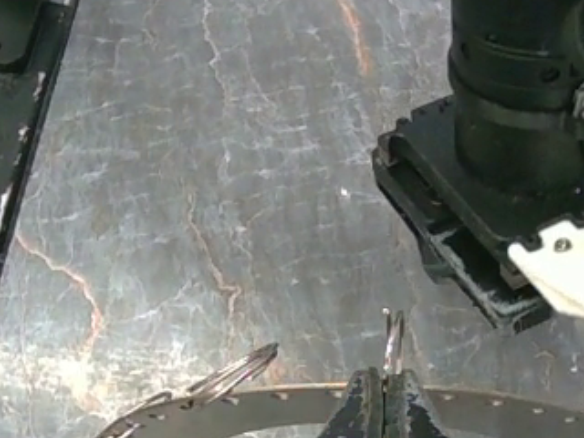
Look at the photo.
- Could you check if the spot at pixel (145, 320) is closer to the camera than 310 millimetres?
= no
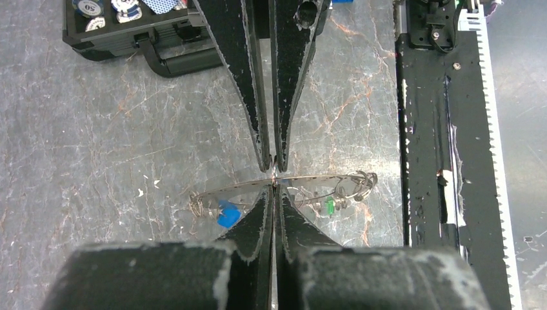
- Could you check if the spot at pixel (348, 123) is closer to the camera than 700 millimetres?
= yes
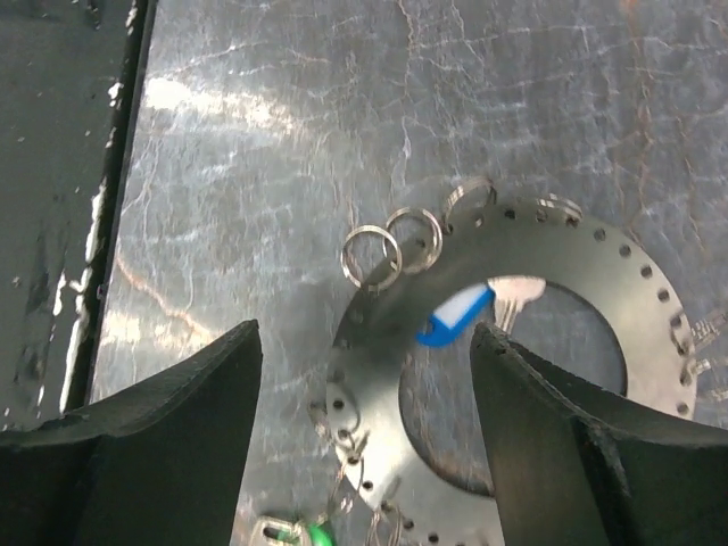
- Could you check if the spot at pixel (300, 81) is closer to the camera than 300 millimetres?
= yes
